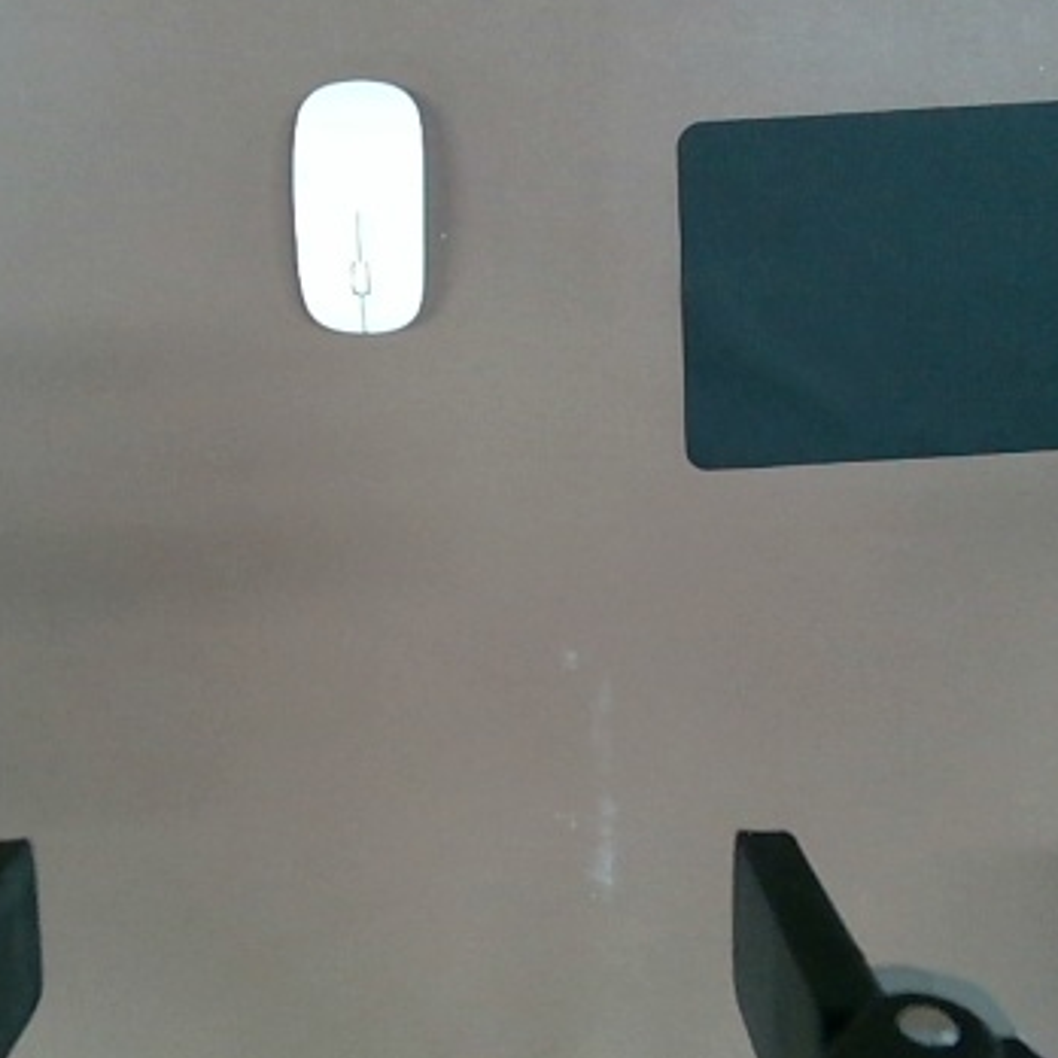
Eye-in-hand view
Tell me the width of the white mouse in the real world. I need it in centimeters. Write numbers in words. six centimetres
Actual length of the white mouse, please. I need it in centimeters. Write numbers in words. eleven centimetres
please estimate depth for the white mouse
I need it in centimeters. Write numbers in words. fifty-two centimetres
